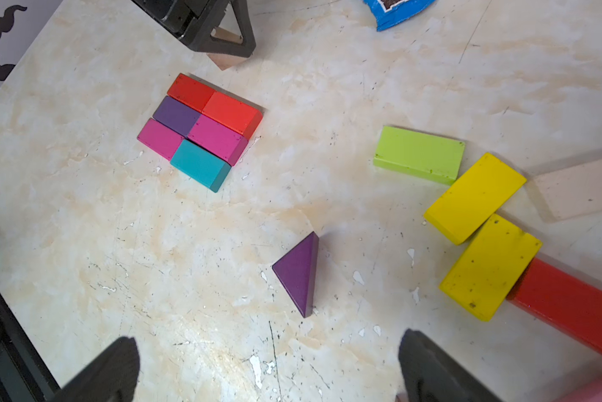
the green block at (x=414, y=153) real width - 3.2 cm
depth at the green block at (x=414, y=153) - 22.5 cm
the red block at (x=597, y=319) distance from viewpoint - 16.4 cm
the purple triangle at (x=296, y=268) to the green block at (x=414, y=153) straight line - 12.5 cm
